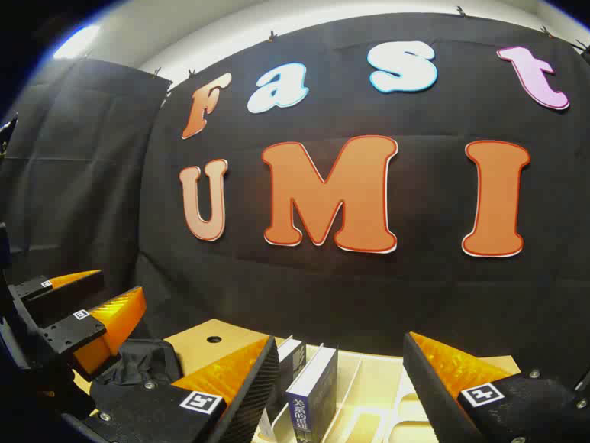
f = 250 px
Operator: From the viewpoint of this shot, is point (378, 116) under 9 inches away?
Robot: no
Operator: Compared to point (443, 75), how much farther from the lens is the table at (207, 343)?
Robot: approximately 12.2 inches
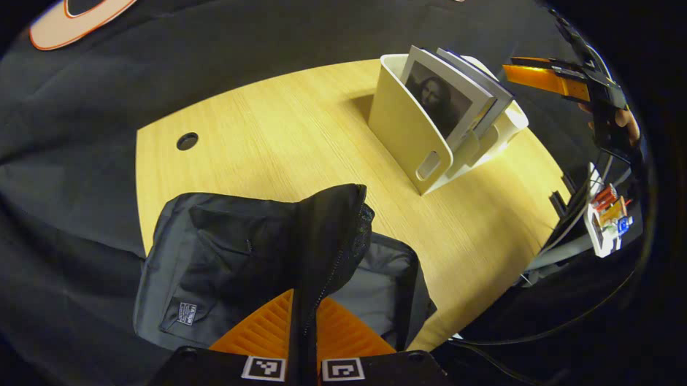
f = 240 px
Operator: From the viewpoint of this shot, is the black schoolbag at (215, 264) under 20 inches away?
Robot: yes
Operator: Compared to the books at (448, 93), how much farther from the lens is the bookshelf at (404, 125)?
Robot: approximately 3.7 inches
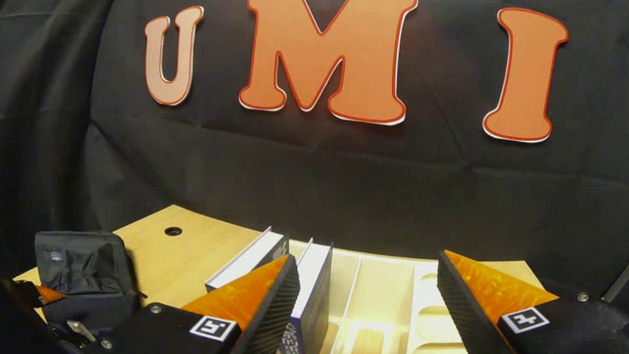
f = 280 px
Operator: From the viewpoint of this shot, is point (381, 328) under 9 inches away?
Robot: no
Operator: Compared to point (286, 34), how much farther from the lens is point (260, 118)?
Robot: approximately 4.4 inches
